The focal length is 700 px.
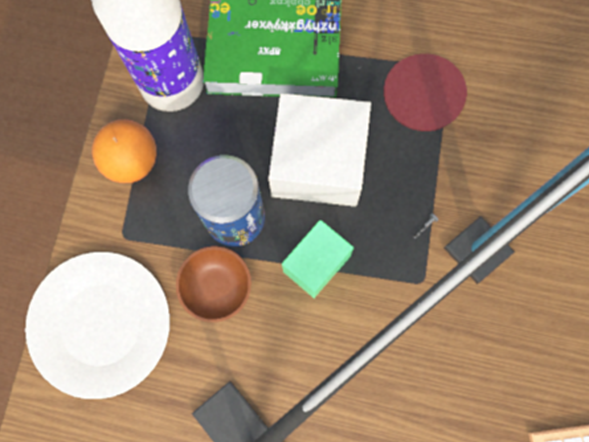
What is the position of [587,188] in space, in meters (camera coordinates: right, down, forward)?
(0.315, -0.035, 0.772)

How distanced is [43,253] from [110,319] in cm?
99.9

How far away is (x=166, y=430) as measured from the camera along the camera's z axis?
71.9cm

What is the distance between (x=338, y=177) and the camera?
70.4cm

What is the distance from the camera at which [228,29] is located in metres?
0.787

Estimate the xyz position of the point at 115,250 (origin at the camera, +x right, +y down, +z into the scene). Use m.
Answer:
(-0.199, 0.033, 0.764)

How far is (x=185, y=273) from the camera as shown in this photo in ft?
2.426

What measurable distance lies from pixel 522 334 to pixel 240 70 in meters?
0.414

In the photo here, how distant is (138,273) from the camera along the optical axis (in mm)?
744

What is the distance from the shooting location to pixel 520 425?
2.351ft

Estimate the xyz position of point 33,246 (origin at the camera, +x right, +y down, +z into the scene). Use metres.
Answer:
(-0.634, 0.063, 1.657)

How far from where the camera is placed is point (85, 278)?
74.8cm

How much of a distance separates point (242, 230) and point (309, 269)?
0.254 feet

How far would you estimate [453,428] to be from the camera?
717 mm

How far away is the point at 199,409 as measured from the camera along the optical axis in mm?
709
